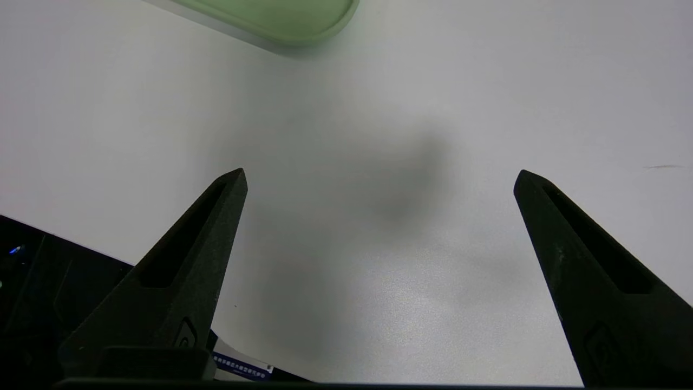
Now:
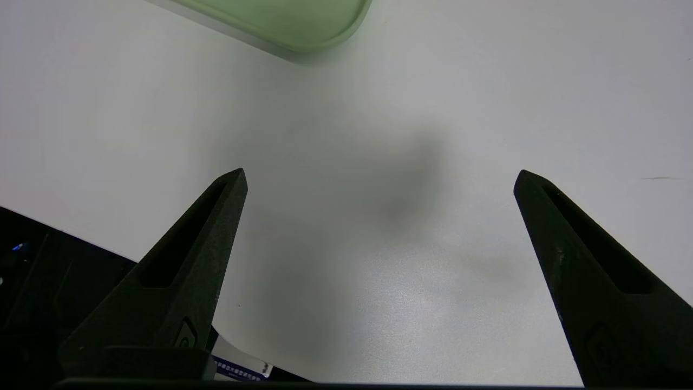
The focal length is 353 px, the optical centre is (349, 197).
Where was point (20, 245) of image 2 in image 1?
[18, 248]
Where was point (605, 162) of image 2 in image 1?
[608, 152]
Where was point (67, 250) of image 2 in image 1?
[65, 252]
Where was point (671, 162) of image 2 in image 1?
[676, 151]
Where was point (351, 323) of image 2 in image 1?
[350, 322]
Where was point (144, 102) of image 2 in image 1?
[134, 102]
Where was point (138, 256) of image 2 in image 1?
[134, 259]
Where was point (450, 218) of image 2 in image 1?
[450, 213]
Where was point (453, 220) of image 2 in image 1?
[453, 215]
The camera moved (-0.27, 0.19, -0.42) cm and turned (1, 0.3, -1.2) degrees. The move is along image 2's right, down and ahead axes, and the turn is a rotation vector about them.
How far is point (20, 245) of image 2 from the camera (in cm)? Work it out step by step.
In image 1: (18, 248)
Lens distortion: small
Without the rotation = (18, 248) rotated by (-1, -0.3, 1.2) degrees = (13, 248)
Shift in x = 13 - 20 = -7 px, too small to triangulate
Estimated depth ~ 29.2 cm
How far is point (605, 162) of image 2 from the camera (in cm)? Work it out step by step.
In image 1: (608, 152)
Lens distortion: small
Without the rotation = (608, 152) rotated by (-1, -0.3, 1.2) degrees = (605, 164)
Shift in y = 164 - 162 = 2 px, too small to triangulate
Estimated depth ~ 20.7 cm
